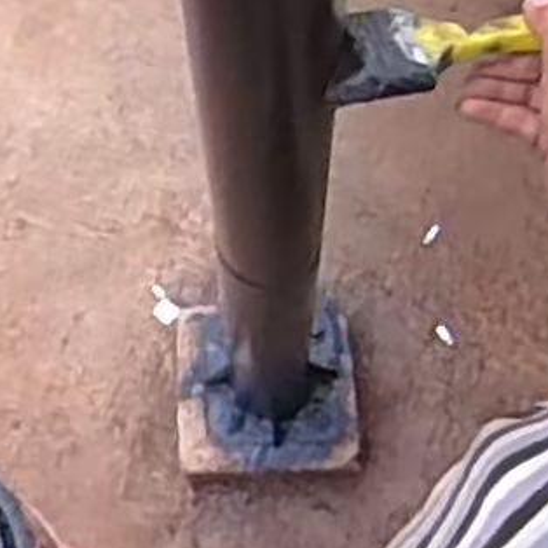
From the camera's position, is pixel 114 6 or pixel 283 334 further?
pixel 114 6

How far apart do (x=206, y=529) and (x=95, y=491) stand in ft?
0.484

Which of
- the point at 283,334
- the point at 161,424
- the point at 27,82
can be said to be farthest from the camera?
the point at 27,82

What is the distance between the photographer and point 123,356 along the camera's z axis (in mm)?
1573

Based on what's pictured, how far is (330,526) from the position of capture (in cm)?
147.8

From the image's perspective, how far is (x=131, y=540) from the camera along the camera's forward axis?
149.3 cm

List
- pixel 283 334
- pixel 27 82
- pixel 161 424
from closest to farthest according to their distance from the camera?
pixel 283 334 < pixel 161 424 < pixel 27 82

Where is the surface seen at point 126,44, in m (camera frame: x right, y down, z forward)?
(-0.217, -0.337, 1.721)

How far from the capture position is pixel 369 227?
160.9cm

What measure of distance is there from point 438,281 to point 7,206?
599mm

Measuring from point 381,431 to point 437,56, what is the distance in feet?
2.945

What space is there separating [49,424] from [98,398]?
69 millimetres

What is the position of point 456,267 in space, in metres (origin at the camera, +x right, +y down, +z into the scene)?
(0.243, -0.010, 1.602)

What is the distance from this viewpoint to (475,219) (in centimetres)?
161.7

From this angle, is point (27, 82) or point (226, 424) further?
point (27, 82)

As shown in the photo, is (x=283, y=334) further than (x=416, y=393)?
No

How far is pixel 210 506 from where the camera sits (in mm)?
1493

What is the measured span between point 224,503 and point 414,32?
35.74 inches

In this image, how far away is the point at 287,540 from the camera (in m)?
1.467

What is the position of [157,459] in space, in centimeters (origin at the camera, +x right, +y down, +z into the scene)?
(-14.5, 22.9, 152.3)

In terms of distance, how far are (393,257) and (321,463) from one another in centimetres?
31.1

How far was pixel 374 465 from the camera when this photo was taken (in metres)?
1.517

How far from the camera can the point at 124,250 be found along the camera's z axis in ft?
5.334
